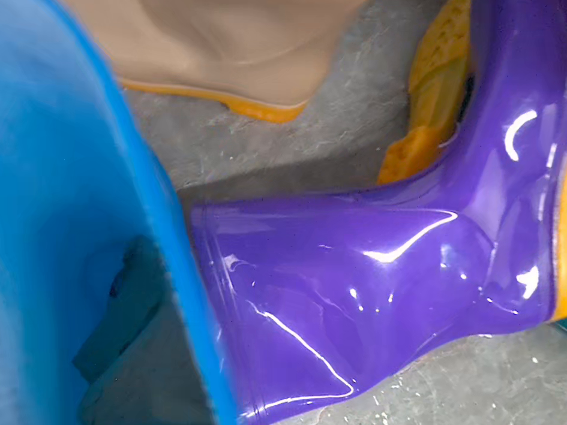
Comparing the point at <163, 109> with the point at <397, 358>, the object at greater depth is the point at <163, 109>.
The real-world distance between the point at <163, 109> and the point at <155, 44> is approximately 53 mm.
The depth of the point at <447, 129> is 338 mm.
